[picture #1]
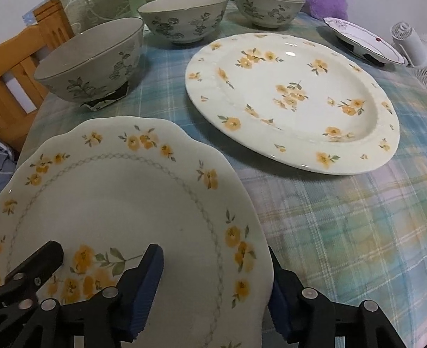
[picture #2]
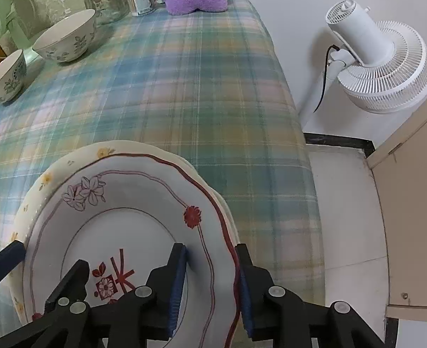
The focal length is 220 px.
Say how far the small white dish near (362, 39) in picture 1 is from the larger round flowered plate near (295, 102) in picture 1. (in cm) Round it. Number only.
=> 36
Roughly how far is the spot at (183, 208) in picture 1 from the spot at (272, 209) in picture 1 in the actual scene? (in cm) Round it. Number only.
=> 6
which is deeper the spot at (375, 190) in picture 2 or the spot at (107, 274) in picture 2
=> spot at (375, 190) in picture 2
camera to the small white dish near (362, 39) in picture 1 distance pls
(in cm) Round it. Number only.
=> 32
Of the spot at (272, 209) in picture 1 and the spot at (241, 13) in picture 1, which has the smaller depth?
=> spot at (272, 209) in picture 1
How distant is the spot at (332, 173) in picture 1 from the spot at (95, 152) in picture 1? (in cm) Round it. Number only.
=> 16
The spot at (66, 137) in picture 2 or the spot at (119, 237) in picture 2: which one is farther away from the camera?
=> spot at (66, 137) in picture 2
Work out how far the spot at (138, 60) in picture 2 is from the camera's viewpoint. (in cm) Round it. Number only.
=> 28
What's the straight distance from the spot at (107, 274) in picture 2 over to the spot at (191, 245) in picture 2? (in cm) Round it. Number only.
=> 7
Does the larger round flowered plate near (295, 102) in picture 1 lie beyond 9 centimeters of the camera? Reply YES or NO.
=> YES.
